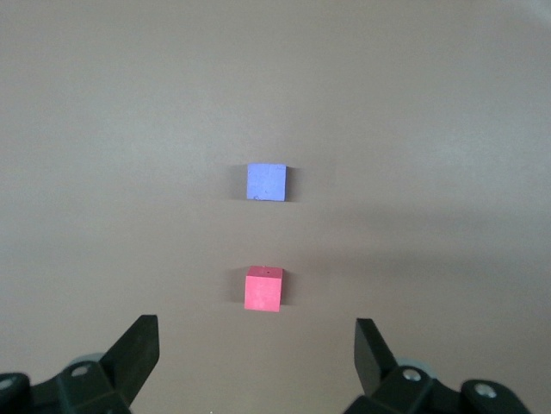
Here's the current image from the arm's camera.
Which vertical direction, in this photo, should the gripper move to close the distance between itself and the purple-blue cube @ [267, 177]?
up

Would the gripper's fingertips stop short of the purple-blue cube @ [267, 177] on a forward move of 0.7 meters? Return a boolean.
false

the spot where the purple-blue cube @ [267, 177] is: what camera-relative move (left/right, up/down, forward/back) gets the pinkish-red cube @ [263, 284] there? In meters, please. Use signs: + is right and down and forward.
+0.008, -0.177, -0.021

